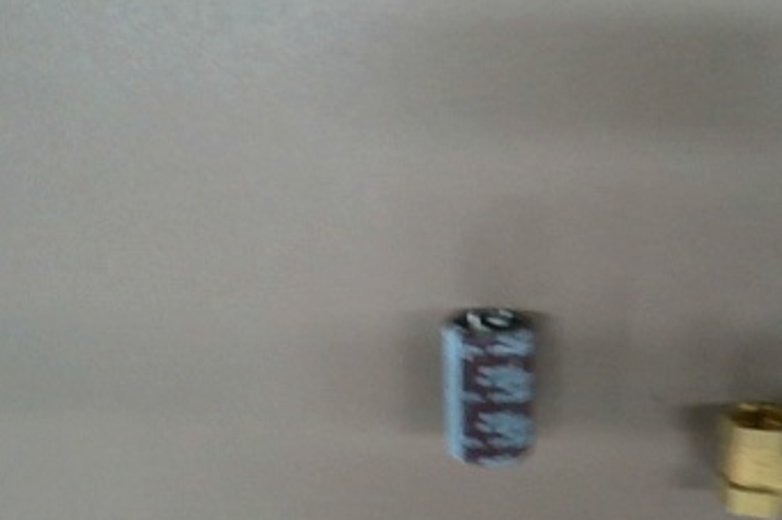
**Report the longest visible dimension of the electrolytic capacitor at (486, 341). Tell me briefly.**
5.2 cm, roughly.

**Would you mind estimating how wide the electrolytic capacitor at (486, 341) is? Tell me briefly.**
About 2.9 cm.

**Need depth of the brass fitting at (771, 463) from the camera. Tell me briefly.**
Roughly 30.2 cm from the viewpoint.

